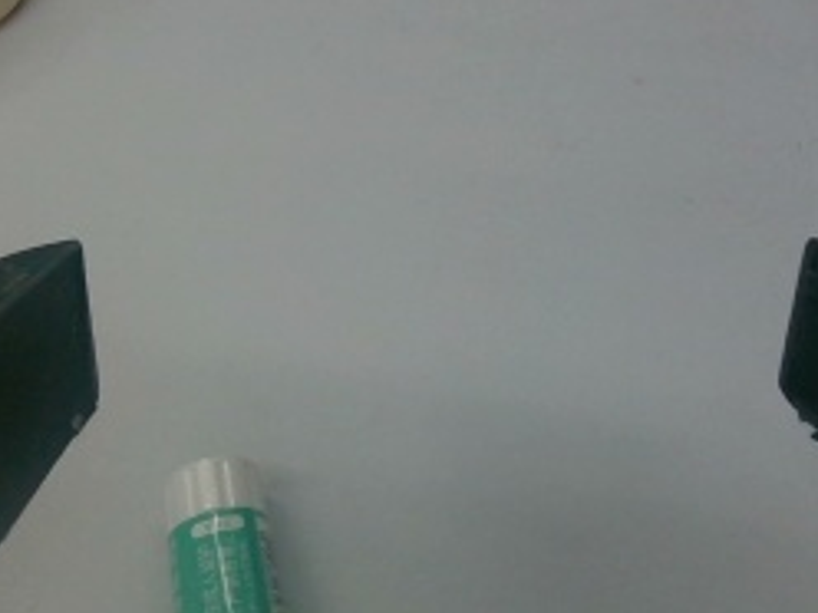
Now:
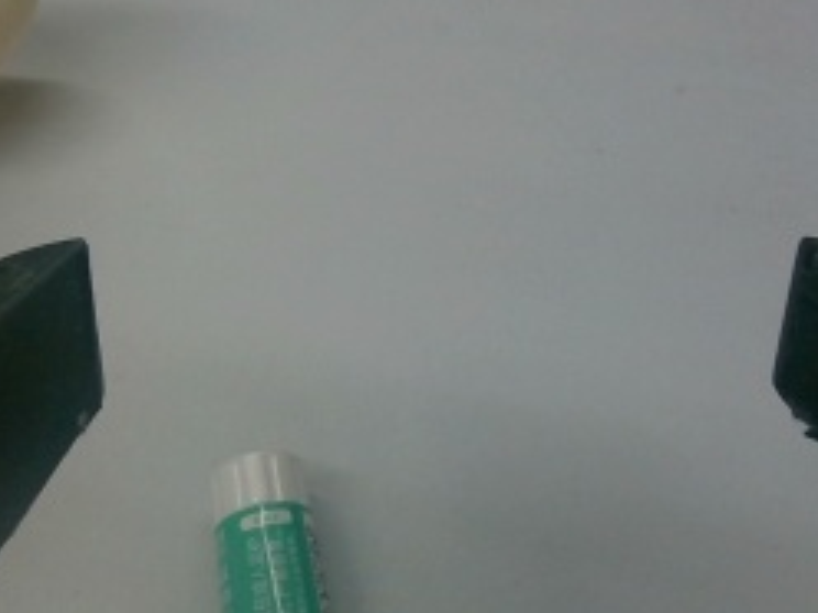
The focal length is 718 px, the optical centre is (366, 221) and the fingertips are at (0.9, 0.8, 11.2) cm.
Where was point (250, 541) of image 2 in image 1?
[202, 548]
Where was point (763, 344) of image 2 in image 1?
[753, 342]
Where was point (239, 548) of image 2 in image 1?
[190, 555]
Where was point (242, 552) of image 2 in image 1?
[193, 559]
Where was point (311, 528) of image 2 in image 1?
[265, 534]
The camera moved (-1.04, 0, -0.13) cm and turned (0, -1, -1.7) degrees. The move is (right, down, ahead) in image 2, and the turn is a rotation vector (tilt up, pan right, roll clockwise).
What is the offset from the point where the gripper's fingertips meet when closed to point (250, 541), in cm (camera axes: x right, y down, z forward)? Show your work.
Same point in image 1: (202, 548)
Lens distortion: small
With the camera's turn undone = (202, 548) rotated by (0, 1, 1.7) degrees = (206, 542)
Disparity in x = 206 - 250 = -44 px
Pixels from centre = 206 - 366 = -160 px
Depth = (focal length × move right - pixels from centre × move ahead) / disparity = (718 × (-1.04) - (-160) × (-0.13)) / (-44) = (-746.72 - 20.8) / (-44) = -767.52 / (-44) = 17.4 cm
Right of the camera = (x - centre x) × depth / focal length = (250 - 366) × 17.4 / 718 = -2.8 cm
Down from the camera = (y - centre y) × depth / focal length = (541 - 221) × 17.4 / 718 = 7.8 cm
Offset = (right, down, depth) - fingertips = (-2.8, 7.8, 17.4) - (0.9, 0.8, 11.2) = (-3.7, 7.0, 6.2) cm
Would the fingertips close on that exact spot? no
